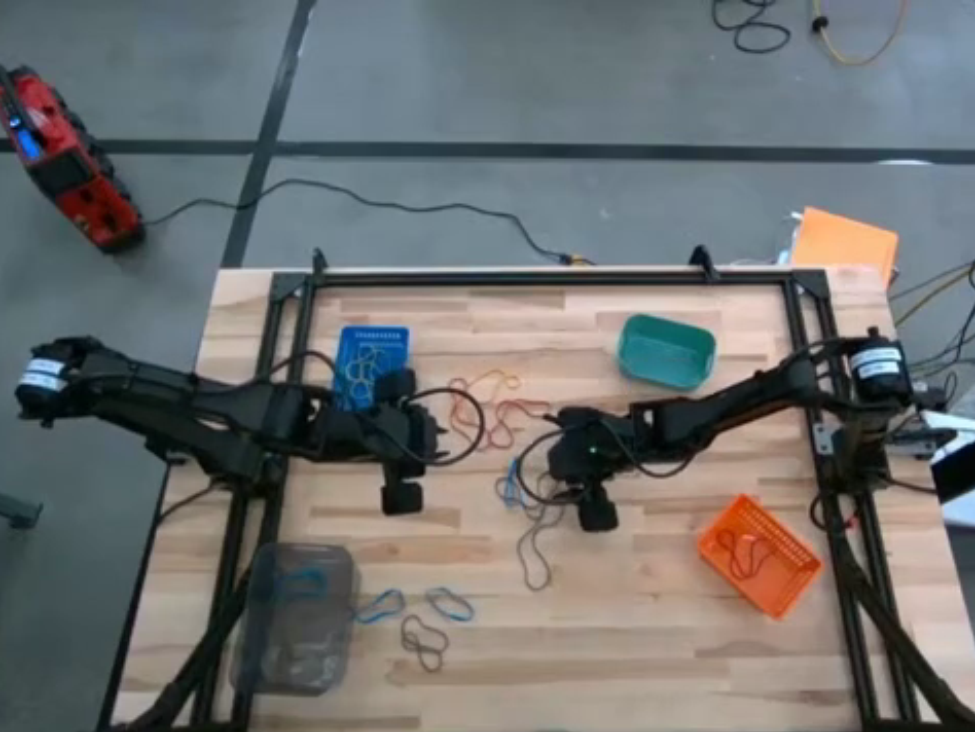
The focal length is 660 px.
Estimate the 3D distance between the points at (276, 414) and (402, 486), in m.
0.186
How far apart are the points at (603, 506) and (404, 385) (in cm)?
32.9
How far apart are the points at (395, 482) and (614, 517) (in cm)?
31.3
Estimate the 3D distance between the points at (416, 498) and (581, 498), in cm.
25.0
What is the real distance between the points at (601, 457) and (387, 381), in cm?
30.9
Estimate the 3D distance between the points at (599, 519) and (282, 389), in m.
0.455
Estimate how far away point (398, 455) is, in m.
0.793
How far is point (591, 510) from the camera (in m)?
0.916
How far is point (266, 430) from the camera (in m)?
0.703
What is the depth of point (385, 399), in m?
0.859
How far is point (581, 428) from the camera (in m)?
0.848
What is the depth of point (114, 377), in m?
0.679
